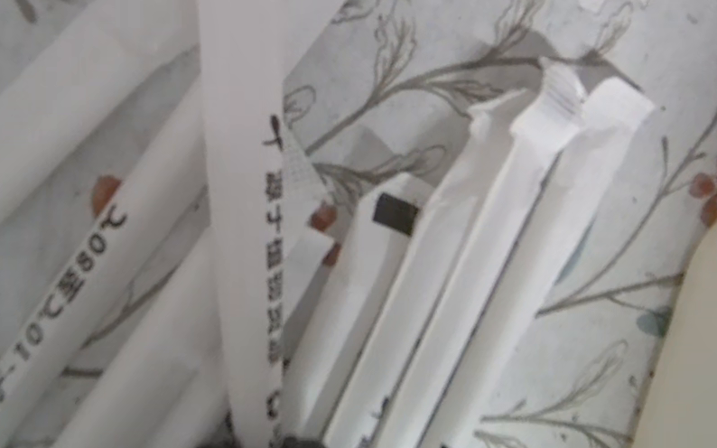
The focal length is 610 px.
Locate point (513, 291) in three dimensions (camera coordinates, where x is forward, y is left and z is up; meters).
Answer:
(0.117, -0.027, -0.010)

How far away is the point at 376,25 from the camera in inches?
3.73

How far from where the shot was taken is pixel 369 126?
0.325 feet

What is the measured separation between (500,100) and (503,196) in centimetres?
1.5

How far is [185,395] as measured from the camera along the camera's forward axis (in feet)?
0.305

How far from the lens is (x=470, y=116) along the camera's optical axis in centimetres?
10.6

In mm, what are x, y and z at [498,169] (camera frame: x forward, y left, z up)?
(108, -23, 9)

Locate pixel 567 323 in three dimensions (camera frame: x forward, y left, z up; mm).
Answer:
(128, -39, -17)

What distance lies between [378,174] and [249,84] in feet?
0.099

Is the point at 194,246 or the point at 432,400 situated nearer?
the point at 194,246

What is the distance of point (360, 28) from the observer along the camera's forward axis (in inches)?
3.69

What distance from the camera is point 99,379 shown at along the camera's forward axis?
0.091 metres

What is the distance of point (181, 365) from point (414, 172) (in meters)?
0.047

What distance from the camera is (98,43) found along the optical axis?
0.075 meters

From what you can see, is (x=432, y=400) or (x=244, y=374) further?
(x=432, y=400)

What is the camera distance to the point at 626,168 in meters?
0.124

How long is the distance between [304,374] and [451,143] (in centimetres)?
4.4

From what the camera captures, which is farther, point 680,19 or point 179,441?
point 680,19

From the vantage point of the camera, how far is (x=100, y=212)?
0.084 metres

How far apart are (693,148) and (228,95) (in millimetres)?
97

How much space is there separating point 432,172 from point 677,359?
64 millimetres
